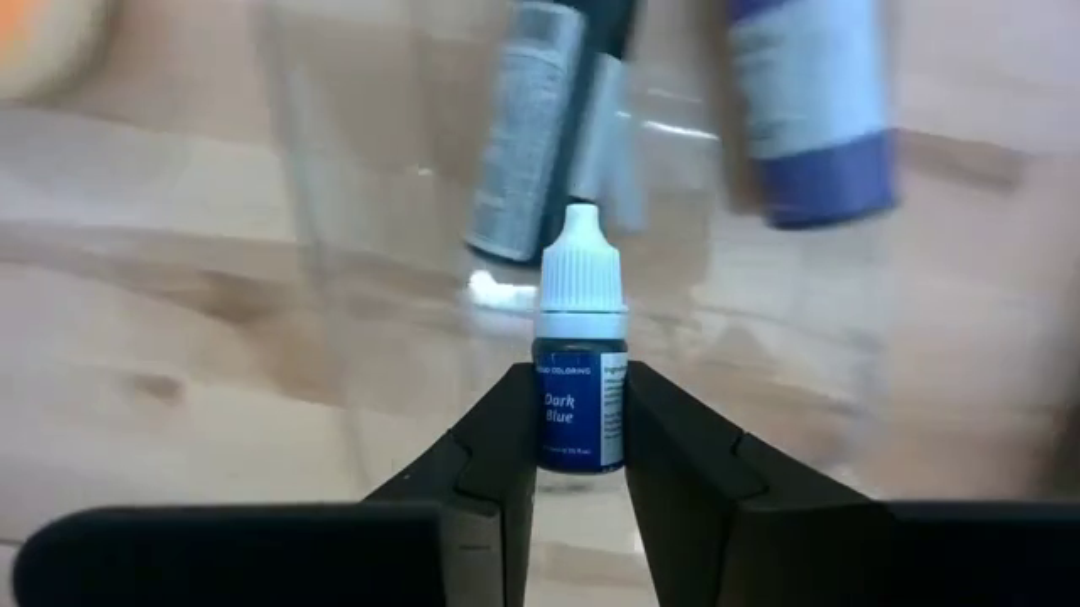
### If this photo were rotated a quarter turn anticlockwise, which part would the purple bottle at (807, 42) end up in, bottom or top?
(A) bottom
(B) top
B

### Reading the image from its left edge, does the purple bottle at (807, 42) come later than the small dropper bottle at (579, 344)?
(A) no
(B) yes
B

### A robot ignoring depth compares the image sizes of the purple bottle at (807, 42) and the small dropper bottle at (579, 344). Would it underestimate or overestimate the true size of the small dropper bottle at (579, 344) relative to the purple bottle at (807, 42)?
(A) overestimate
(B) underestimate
A

